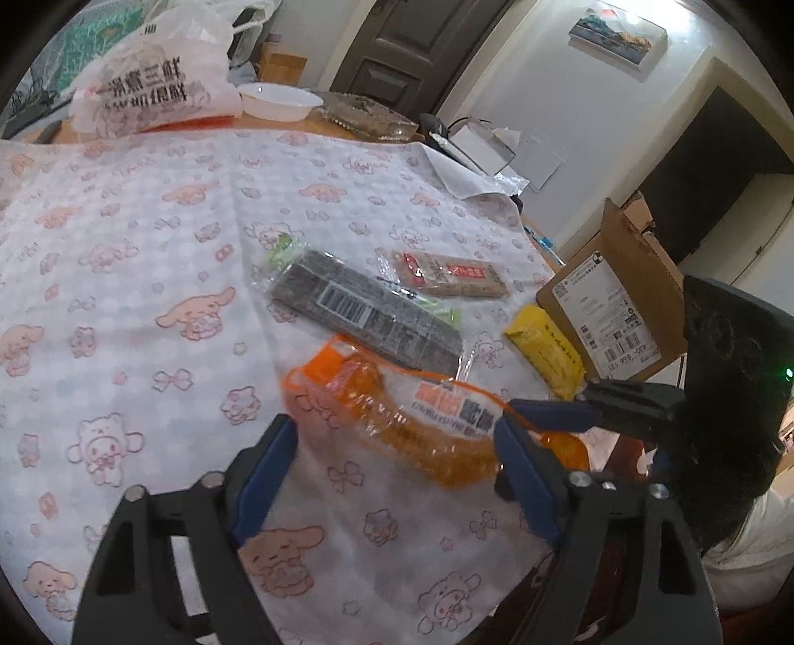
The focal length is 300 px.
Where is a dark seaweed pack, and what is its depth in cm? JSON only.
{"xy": [367, 313], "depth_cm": 18.0}
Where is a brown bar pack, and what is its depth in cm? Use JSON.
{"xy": [452, 280], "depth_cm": 25.2}
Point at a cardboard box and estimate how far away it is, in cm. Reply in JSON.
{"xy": [615, 297], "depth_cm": 24.7}
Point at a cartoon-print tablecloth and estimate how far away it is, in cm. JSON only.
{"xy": [149, 248], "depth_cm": 14.7}
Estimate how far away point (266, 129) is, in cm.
30.6
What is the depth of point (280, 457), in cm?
9.4
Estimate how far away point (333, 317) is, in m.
0.174
